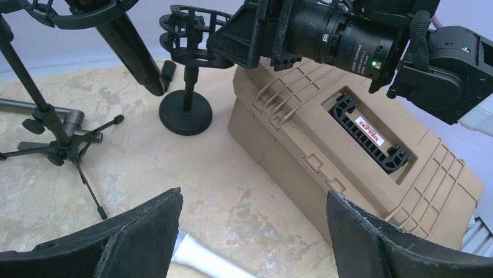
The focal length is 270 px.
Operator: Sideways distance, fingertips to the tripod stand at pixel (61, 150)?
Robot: Left: 30.4 cm.
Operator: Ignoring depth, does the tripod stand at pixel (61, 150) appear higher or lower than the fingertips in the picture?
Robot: Higher.
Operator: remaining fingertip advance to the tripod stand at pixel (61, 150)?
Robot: ~18.8 cm.
